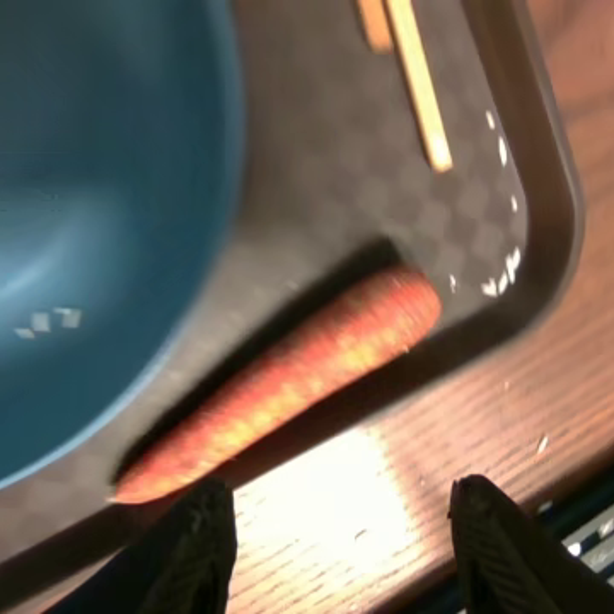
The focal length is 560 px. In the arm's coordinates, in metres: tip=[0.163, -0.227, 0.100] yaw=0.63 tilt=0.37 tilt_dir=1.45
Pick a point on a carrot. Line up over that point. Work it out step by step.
Carrot: at (381, 316)
Where the gripper would land: (263, 356)
Offset right in the picture ≈ 0.036 m
Offset up in the picture ≈ 0.014 m
Picture right, in the arm's axes = (cos(yaw), sin(yaw)) = (cos(0.63), sin(0.63)) = (0.808, 0.589)
Picture up, in the arm's axes = (-sin(yaw), cos(yaw)) = (-0.589, 0.808)
Move = offset right × picture right + offset up × picture up = 0.036 × (0.808, 0.589) + 0.014 × (-0.589, 0.808) = (0.021, 0.033) m
Target = tip + move = (0.163, -0.227) + (0.021, 0.033) = (0.184, -0.194) m
Distance to move = √(0.021² + 0.033²) = 0.039 m
Lined up to begin with (within 0.02 m)? 0.039 ≥ 0.02, so no
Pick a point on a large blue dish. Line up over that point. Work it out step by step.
Large blue dish: at (17, 127)
Where the gripper would land: (263, 356)
Offset right in the picture ≈ -0.072 m
Offset up in the picture ≈ 0.072 m
Picture right, in the arm's axes = (cos(yaw), sin(yaw)) = (cos(0.63), sin(0.63)) = (0.808, 0.589)
Picture up, in the arm's axes = (-sin(yaw), cos(yaw)) = (-0.589, 0.808)
Move = offset right × picture right + offset up × picture up = -0.072 × (0.808, 0.589) + 0.072 × (-0.589, 0.808) = (-0.101, 0.016) m
Target = tip + move = (0.163, -0.227) + (-0.101, 0.016) = (0.062, -0.211) m
Distance to move = √((-0.101)² + 0.016²) = 0.102 m
Lined up to begin with (within 0.02 m)? 0.102 ≥ 0.02, so no
